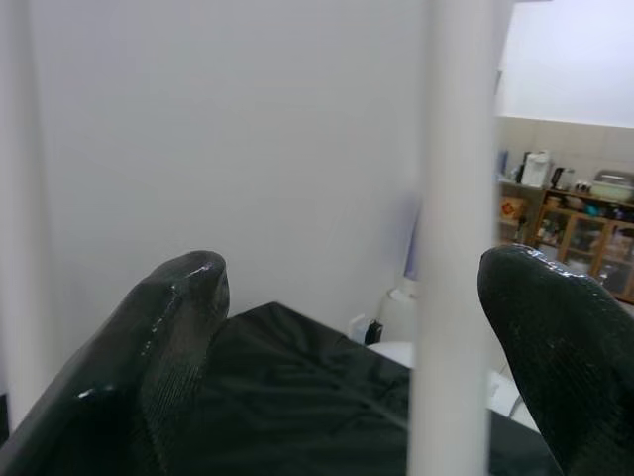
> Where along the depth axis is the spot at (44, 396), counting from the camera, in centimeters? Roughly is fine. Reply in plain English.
The estimated depth of the spot at (44, 396) from the camera is 6 cm.
